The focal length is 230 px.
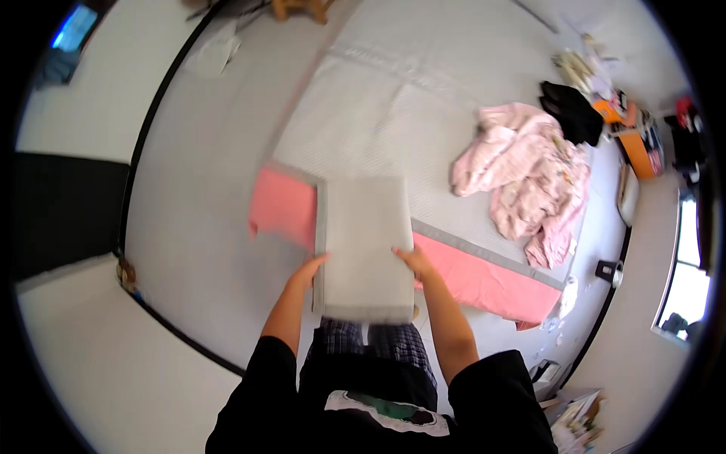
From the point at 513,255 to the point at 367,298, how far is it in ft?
2.090

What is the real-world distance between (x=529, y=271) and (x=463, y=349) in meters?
0.723

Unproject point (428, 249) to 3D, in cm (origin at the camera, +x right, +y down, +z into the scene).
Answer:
(22.2, 10.2, 75.4)

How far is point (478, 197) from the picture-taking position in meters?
0.757

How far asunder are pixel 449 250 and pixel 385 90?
60.0 cm

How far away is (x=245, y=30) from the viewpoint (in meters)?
1.050

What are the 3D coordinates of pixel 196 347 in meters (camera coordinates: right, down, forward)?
(-1.116, 0.865, 1.076)

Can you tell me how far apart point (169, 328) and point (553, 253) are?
2.345 m

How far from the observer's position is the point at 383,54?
0.690 m

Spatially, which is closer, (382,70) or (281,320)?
(281,320)

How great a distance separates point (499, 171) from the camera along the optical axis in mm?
706

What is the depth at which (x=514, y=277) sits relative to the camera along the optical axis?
787 millimetres

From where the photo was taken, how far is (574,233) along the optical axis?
2.529 feet

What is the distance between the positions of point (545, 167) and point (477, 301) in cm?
61.5

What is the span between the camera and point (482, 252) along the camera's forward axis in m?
0.766

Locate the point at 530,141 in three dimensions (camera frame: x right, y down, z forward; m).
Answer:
(0.664, -0.308, 0.702)

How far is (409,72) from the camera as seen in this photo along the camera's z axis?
2.406 feet

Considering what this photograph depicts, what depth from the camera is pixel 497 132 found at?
68.6 cm

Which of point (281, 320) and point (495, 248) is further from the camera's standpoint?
point (495, 248)

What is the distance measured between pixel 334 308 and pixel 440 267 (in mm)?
420
